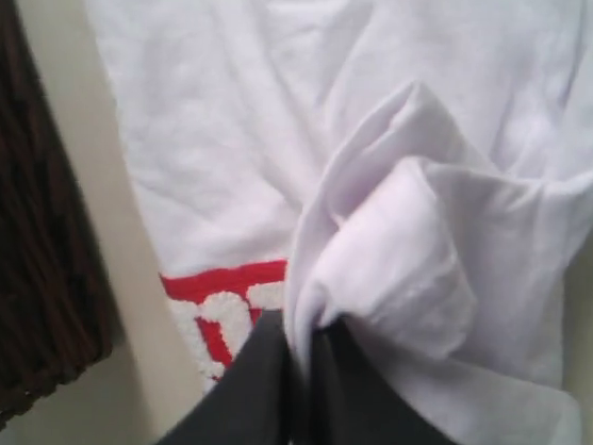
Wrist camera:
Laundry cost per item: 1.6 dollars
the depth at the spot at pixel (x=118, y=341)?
approximately 36.4 centimetres
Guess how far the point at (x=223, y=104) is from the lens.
approximately 22.9 centimetres
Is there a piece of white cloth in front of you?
Yes, a white cloth is lying in front of you, partly folded over.
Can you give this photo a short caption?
A rumpled white cloth with a red patterned area lies on a pale surface beside a dark brown woven object.
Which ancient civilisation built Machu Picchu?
The Inca
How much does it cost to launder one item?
It costs 1.6 dollars per item.
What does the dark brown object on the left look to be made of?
It seems to be made of woven wicker or a similar material.
